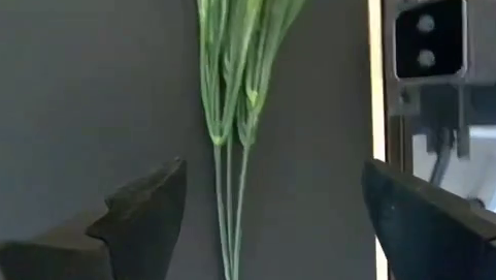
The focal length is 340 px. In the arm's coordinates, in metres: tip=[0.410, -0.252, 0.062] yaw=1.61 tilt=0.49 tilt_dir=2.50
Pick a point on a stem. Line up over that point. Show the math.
Stem: at (218, 147)
Going straight down, the gripper lands at: (230, 159)
Gap right in the picture ~ -0.008 m
Gap up in the picture ~ 0.006 m
Picture right, in the arm's axes = (cos(yaw), sin(yaw)) = (cos(1.61), sin(1.61)) = (-0.039, 0.999)
Picture up, in the arm's axes = (-sin(yaw), cos(yaw)) = (-0.999, -0.039)
Move = gap right * picture right + gap up * picture up = -0.008 * (-0.039, 0.999) + 0.006 * (-0.999, -0.039) = (-0.006, -0.008) m
New position = tip + move = (0.410, -0.252) + (-0.006, -0.008) = (0.404, -0.260) m
Distance to move = sqrt((-0.006)**2 + (-0.008)**2) = 0.010 m
Lined up before moving (within 0.02 m)? 0.010 < 0.02, so yes
